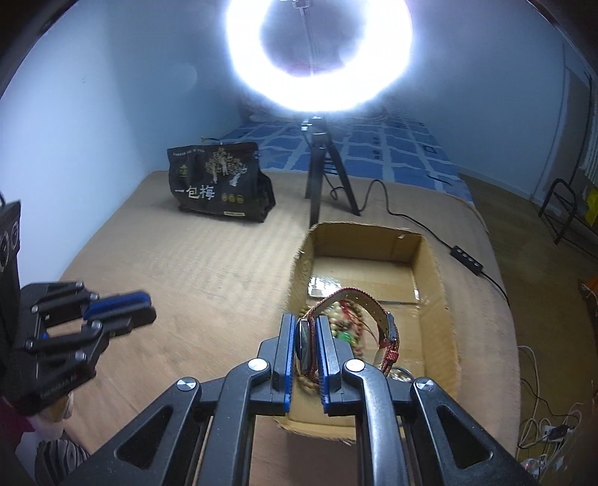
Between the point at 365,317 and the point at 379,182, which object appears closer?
the point at 365,317

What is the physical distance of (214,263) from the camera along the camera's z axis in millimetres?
363

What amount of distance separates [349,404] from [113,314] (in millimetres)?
151

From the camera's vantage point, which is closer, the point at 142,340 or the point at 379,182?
the point at 142,340

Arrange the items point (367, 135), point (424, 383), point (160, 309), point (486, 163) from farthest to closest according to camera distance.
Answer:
point (486, 163)
point (367, 135)
point (160, 309)
point (424, 383)

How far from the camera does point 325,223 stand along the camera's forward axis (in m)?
0.315

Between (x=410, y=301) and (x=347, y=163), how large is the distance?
1.572 ft

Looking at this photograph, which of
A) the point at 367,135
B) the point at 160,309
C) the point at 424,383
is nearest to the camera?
the point at 424,383

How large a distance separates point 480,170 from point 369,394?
6.291 feet

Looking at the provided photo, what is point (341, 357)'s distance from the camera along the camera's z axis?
8.7 centimetres

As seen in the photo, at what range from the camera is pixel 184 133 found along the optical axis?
2.364 feet

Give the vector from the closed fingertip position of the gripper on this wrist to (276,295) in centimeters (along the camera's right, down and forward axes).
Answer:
(-3.5, 1.3, 18.7)

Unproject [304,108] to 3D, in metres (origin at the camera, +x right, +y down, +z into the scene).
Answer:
(0.005, -0.224, 0.287)

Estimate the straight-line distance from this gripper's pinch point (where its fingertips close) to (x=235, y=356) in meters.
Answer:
0.173

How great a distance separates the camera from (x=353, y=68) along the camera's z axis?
0.695 ft

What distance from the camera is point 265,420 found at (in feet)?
0.670

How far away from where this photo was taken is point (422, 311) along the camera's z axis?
271 mm

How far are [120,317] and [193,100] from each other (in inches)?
37.18

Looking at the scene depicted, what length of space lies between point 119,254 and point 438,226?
0.683 metres

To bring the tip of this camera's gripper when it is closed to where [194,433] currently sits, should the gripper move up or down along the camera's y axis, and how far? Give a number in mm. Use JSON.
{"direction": "down", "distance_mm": 20}

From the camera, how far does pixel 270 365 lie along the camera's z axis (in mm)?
80

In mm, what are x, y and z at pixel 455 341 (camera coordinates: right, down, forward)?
(160, 85, 188)

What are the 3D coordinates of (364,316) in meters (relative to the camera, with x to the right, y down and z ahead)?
(0.081, 0.072, 0.280)

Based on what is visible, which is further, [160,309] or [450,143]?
[450,143]

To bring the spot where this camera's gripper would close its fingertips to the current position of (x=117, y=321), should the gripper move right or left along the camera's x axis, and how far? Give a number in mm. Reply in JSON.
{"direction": "left", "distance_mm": 124}

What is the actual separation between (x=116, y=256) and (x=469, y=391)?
2.214ft

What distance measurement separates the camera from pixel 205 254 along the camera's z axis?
0.381 meters
